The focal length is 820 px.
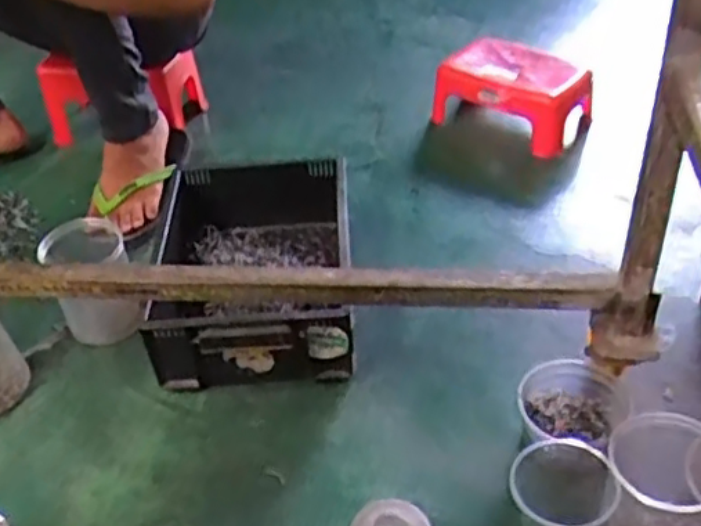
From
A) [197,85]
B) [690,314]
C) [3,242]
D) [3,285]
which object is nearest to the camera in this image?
[3,285]

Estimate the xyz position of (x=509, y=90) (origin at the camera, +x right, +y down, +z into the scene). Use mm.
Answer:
(279, -302, 1441)

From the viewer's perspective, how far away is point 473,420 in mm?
970

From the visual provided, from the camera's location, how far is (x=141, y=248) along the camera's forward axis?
1172 mm

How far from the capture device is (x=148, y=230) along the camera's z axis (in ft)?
3.844

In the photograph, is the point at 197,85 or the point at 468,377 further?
the point at 197,85

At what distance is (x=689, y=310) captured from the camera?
106.2cm

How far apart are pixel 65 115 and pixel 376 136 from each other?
22.28 inches

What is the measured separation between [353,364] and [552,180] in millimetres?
717

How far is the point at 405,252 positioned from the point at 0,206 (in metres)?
0.662

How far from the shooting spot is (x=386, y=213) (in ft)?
4.255

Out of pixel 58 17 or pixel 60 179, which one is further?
pixel 60 179

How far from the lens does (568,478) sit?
2.803 ft

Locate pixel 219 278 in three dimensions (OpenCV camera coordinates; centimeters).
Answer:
(-14.6, 1.8, 90.6)

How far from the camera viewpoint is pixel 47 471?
92.7 cm

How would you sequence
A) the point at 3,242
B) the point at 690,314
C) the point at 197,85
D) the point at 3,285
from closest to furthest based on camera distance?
the point at 3,285 → the point at 690,314 → the point at 3,242 → the point at 197,85

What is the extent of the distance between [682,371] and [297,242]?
55.0 cm

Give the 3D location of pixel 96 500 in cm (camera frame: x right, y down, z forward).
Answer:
(-28.0, 26.1, 89.4)

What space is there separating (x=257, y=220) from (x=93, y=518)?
528mm

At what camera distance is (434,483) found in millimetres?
869

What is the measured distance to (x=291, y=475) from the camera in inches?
35.09

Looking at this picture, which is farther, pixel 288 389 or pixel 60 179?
pixel 60 179

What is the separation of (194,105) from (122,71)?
37.2 centimetres
